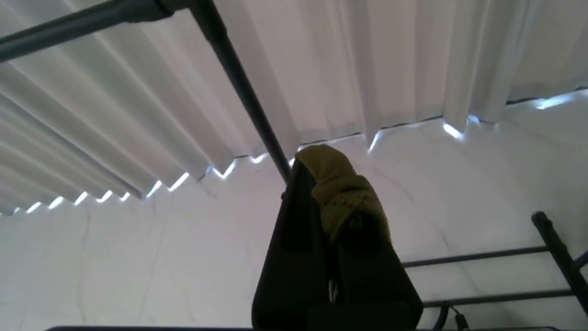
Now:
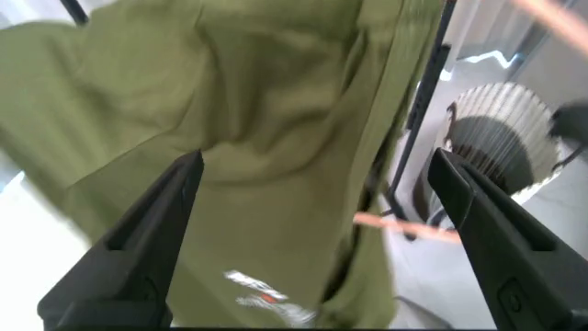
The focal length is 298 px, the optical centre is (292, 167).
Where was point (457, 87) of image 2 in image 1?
out of view
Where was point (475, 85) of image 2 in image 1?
out of view
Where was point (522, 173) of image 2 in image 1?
out of view
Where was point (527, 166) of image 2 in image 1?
out of view
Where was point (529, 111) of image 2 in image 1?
out of view
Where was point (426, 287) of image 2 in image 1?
out of view
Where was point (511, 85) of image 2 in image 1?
out of view
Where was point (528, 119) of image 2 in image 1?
out of view
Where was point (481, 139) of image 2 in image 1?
out of view
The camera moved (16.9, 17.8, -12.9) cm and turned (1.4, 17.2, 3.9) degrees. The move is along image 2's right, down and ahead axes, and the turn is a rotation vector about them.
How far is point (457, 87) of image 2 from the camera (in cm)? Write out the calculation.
Same point in image 1: out of view, so can't triangulate
Depth by eye ≈ 165.7 cm
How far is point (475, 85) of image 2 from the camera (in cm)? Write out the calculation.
Same point in image 1: out of view, so can't triangulate
Depth by eye ≈ 165.4 cm
